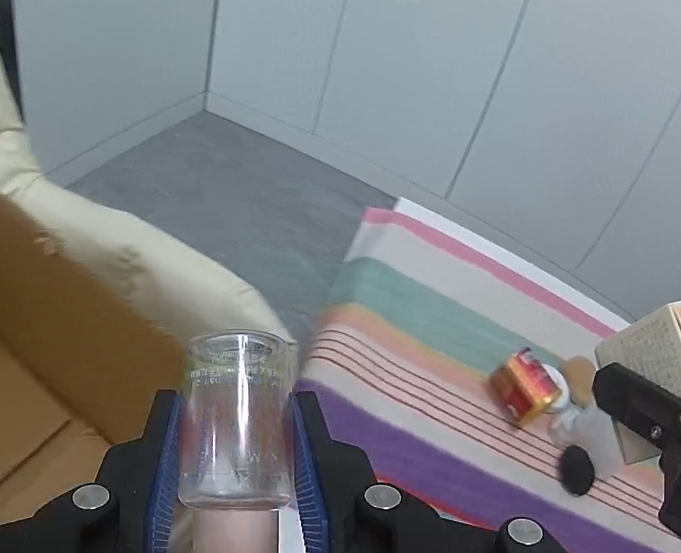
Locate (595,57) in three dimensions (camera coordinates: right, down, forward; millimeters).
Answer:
(686, -543, 1013)

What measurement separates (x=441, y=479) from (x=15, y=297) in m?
0.386

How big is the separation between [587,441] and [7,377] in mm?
587

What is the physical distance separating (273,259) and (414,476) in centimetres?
86.0

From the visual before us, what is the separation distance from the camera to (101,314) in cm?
23.9

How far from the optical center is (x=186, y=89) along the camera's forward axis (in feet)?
4.783

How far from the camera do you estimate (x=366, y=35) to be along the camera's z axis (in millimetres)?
1249

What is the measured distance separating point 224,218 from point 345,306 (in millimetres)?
823

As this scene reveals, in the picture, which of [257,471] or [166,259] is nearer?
[257,471]

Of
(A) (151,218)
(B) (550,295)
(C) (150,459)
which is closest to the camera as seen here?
(C) (150,459)

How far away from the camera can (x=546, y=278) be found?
2.149 ft

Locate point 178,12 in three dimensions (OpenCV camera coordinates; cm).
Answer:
(-44.2, -79.7, 121.3)

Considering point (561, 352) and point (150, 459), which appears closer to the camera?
point (150, 459)

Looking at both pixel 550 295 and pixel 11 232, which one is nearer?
pixel 11 232

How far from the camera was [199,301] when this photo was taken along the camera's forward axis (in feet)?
1.243

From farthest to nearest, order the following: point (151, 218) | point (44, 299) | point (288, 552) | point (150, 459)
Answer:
point (151, 218), point (288, 552), point (44, 299), point (150, 459)

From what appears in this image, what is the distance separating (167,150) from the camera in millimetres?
1387

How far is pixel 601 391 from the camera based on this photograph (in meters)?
0.162

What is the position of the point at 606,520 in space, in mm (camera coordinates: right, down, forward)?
(301, 249, 408)

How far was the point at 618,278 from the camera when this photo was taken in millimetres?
1321

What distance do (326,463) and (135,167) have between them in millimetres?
1392

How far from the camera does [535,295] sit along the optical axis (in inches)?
24.44

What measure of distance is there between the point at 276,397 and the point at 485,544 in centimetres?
6.2
